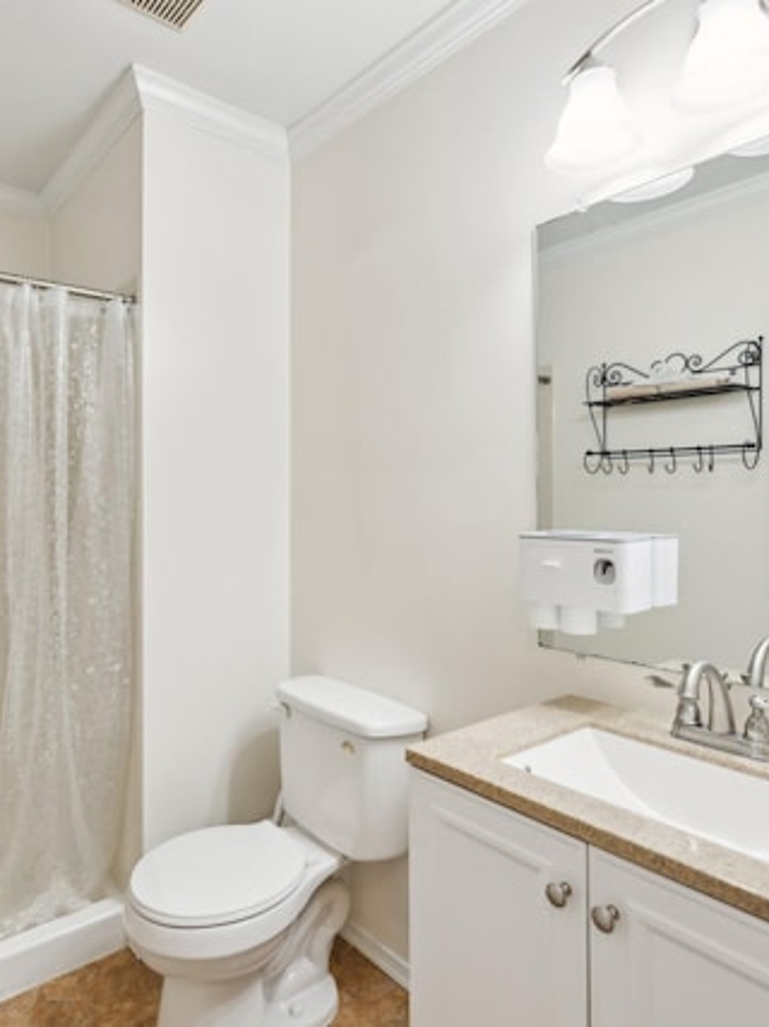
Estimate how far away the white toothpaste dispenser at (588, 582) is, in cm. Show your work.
Opposite edges: (520, 582), (678, 582)
Real size ~ 30.2 cm
Apparent size = 678 - 520 = 158 px
Focal length ~ 640 px
Depth = focal length * real size / apparent size = 640 * 30.2 / 158 = 122.3 cm
